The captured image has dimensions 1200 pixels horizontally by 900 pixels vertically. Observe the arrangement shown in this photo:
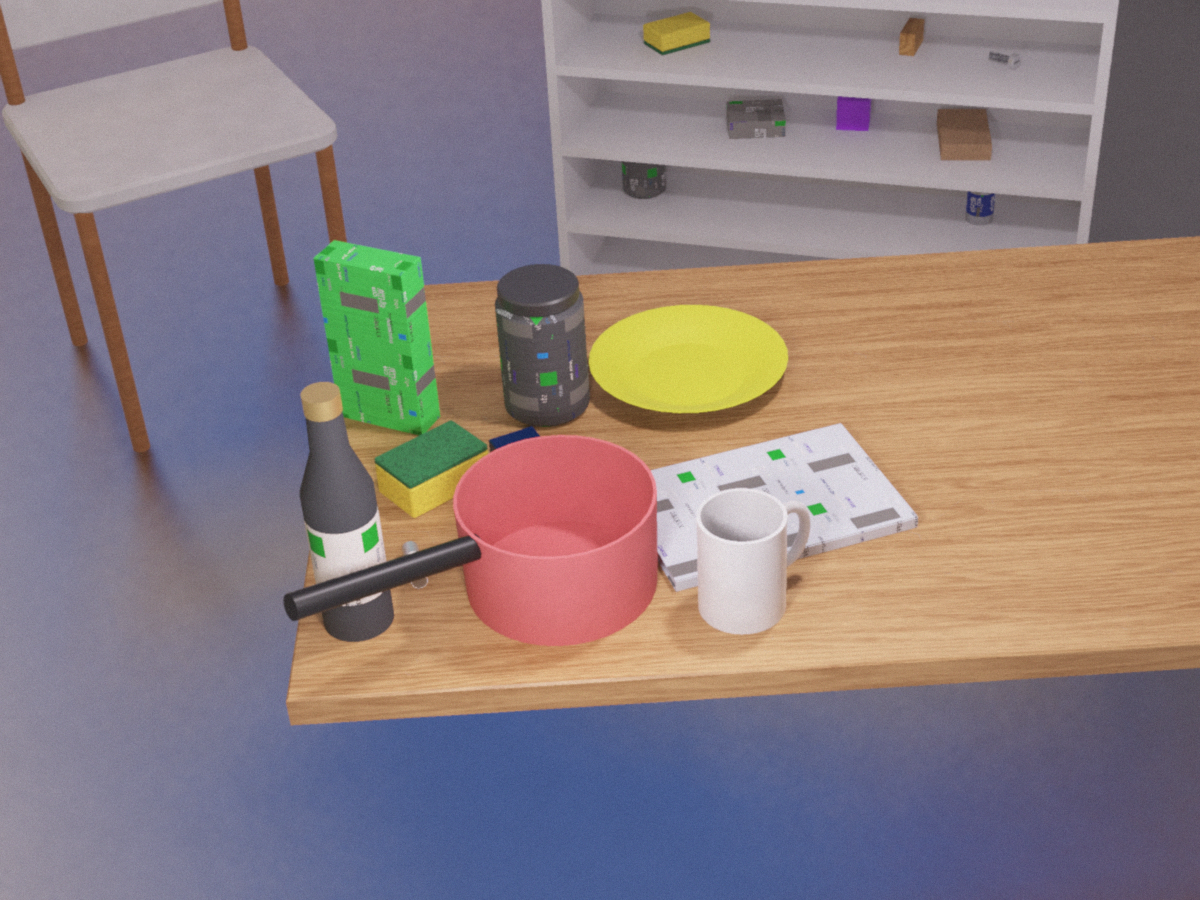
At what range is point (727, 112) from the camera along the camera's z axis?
271.1 centimetres

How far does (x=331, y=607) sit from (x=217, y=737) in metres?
1.02

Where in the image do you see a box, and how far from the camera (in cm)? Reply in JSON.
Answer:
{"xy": [378, 336], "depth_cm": 164.5}

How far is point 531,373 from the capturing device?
1656mm

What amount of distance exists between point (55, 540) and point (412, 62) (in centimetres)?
178.5

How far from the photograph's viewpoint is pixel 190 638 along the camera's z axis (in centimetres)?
243.6

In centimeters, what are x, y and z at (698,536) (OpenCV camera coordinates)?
(8.0, 7.0, 141.6)

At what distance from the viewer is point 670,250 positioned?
295.8 cm

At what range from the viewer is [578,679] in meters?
1.41

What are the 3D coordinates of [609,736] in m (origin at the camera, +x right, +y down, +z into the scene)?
(0.012, 0.368, 2.241)

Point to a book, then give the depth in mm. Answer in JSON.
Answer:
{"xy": [786, 473], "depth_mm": 1598}

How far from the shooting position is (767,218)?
9.036ft

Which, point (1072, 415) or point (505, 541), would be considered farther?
point (1072, 415)

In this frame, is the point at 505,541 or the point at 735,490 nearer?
the point at 735,490

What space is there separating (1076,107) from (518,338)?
1143 millimetres

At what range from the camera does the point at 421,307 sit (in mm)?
1638

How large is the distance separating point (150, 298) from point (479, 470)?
1.89m

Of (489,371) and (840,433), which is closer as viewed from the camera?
(840,433)

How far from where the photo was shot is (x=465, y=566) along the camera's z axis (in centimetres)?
145.7
